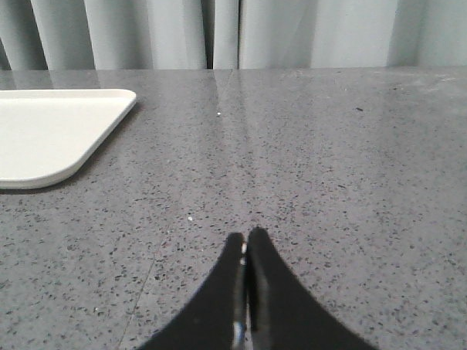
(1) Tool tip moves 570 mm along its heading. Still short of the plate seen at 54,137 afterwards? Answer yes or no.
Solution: No
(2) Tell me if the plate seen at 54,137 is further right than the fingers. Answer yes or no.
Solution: No
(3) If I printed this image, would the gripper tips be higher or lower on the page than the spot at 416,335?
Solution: Higher
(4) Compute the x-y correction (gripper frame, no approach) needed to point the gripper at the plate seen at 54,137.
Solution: Left by 194 mm, then down by 46 mm
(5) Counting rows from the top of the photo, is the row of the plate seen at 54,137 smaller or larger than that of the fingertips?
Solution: Smaller
